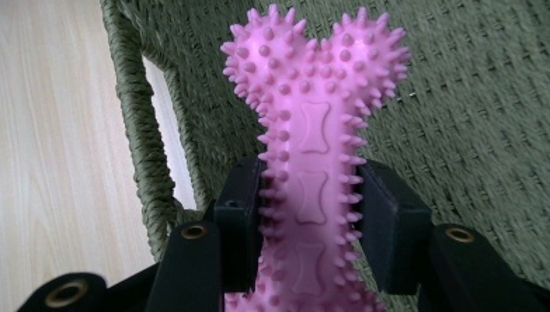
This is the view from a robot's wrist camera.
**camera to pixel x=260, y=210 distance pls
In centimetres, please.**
8.1 centimetres.

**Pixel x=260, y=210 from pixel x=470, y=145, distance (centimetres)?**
17.9 centimetres.

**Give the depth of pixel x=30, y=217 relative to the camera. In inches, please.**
10.3 inches.

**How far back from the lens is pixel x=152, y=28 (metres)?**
0.166 metres.

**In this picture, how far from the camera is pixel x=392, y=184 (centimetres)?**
7.8 centimetres.

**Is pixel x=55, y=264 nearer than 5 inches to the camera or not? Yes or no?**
No.

